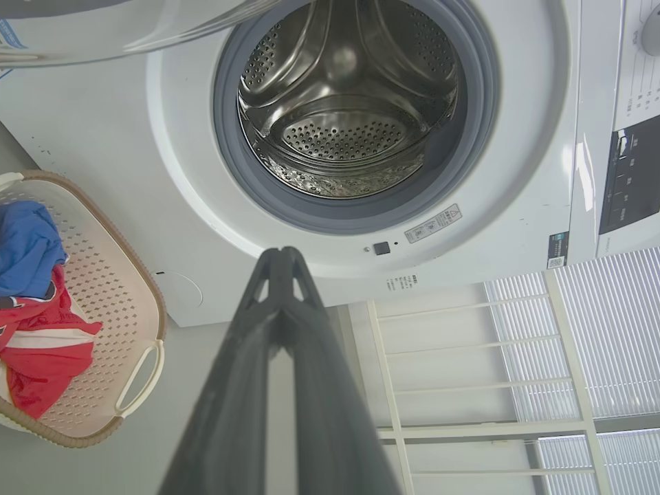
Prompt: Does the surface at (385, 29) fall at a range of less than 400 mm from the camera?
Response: nope

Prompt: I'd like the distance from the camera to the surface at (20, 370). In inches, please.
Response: 14.9 in

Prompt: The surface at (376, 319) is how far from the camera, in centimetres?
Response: 209.1 cm

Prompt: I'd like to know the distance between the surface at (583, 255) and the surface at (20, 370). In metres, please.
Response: 0.794 m

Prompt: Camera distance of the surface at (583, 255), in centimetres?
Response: 53.3 cm

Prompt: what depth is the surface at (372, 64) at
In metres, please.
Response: 0.730 m

